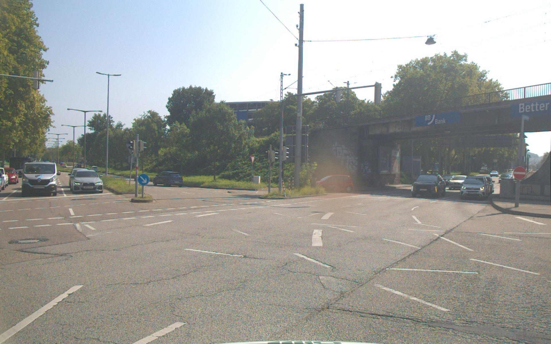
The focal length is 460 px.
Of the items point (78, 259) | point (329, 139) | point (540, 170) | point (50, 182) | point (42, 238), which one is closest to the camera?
point (78, 259)

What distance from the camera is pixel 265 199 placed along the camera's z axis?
27921 mm

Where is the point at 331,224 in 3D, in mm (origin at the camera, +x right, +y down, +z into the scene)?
(1621, 1687, 14699)

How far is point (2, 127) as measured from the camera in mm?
51665

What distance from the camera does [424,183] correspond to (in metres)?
32.7

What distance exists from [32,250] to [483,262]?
9.26 meters

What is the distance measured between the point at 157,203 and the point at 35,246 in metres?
13.1

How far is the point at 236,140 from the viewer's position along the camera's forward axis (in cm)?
4945

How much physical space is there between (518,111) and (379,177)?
19306 mm

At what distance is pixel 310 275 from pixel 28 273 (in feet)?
15.2

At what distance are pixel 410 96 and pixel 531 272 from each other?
6668cm

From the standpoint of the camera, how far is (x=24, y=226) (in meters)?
14.0

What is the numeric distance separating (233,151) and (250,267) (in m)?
44.7

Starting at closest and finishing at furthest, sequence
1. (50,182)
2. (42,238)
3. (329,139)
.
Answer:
(42,238), (50,182), (329,139)

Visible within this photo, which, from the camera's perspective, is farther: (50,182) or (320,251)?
(50,182)

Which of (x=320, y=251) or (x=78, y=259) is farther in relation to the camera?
(x=320, y=251)

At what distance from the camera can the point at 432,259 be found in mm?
9030

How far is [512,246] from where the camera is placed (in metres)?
10.8

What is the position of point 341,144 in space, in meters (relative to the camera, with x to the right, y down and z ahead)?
(6.91, -2.71, 52.06)

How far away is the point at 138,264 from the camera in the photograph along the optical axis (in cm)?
829

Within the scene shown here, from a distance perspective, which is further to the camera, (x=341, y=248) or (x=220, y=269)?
(x=341, y=248)

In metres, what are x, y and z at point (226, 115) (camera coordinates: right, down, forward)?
(-5.67, -5.37, 49.11)

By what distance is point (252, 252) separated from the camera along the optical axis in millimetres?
9636
